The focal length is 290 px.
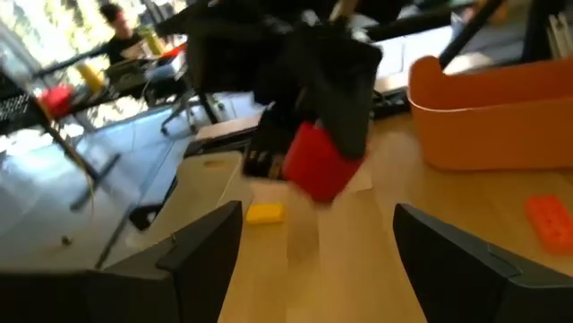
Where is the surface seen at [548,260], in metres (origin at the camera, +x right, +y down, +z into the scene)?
(0.280, 0.104, 0.310)

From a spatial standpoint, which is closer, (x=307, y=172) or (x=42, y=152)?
(x=307, y=172)

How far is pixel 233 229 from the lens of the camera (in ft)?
0.304

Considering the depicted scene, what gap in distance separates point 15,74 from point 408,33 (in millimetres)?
2206

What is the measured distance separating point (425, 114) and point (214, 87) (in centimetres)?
28.8

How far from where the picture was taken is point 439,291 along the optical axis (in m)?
0.077

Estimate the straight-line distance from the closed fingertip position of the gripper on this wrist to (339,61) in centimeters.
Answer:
10.9

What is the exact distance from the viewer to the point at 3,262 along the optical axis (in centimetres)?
221.9

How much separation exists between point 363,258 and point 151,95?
201.7 cm

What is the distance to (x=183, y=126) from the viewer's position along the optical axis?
10.393 feet

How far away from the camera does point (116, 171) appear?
286.6 centimetres

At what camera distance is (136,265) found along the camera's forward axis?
60 mm

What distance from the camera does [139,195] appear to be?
2417 mm

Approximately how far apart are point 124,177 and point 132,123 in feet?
4.135

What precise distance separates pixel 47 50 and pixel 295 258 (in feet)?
13.170

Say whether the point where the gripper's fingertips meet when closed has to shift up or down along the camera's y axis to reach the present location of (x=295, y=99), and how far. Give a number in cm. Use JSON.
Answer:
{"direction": "up", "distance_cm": 6.8}

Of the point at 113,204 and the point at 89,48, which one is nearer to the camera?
the point at 113,204

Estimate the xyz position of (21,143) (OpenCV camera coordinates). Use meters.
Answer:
(-3.419, -0.272, 3.657)

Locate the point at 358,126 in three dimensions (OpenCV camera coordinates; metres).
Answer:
(0.037, -0.021, 0.156)

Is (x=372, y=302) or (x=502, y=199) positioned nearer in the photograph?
(x=372, y=302)

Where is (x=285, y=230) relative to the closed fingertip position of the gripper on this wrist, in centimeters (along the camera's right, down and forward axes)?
(-1.7, 8.4, 34.7)

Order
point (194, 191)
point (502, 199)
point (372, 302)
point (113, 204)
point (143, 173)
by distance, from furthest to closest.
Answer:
1. point (143, 173)
2. point (113, 204)
3. point (194, 191)
4. point (502, 199)
5. point (372, 302)

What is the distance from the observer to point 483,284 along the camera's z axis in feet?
0.202

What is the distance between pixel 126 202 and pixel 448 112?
2577mm

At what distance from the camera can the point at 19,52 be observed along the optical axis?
3.034 m

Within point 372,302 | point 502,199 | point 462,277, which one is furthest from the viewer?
point 502,199

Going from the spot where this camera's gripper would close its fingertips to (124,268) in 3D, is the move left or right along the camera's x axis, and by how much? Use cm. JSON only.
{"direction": "left", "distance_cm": 4.4}
